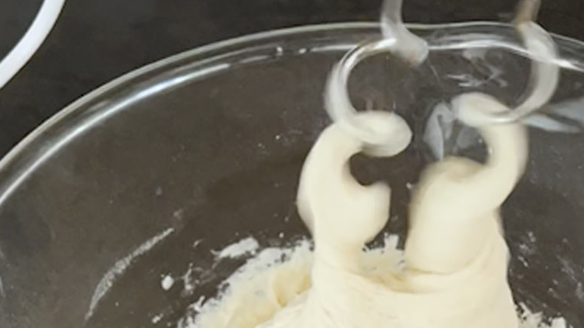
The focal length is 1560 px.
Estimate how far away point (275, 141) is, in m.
0.530
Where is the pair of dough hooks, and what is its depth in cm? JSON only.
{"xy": [420, 50], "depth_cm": 49.1}
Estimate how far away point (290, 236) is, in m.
0.558
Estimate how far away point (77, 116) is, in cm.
49.4
